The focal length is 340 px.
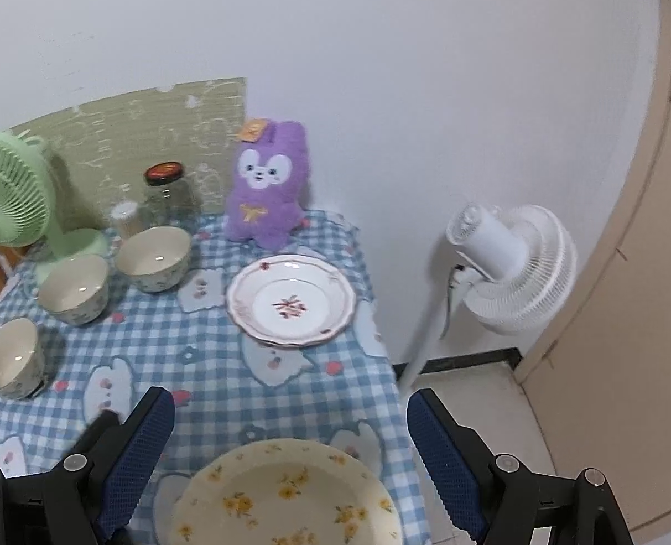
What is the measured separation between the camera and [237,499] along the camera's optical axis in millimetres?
262

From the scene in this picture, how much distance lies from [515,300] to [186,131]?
0.696 metres

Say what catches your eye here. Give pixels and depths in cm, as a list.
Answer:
- white plate [292,300]: 50.0 cm
- white fan [514,267]: 62.4 cm
- yellow plates [287,535]: 24.9 cm

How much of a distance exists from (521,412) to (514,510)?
1434 millimetres

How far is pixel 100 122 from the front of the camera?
1.564ft

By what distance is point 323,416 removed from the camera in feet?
1.208

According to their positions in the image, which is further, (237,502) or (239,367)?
(239,367)

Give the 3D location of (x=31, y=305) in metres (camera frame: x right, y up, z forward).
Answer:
(-0.543, -0.047, 0.431)

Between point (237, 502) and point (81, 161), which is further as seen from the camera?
point (81, 161)

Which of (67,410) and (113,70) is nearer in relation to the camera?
(67,410)

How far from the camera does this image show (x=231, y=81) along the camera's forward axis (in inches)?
19.87

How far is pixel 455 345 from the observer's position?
1.199 meters

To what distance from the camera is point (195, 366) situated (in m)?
0.401

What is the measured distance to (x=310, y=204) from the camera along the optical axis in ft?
2.302

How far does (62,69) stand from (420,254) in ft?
2.941

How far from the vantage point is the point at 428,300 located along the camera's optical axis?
0.978 metres

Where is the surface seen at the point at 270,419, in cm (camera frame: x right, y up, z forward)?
(-7.1, -16.7, 35.8)

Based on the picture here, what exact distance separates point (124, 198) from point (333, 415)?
0.579m
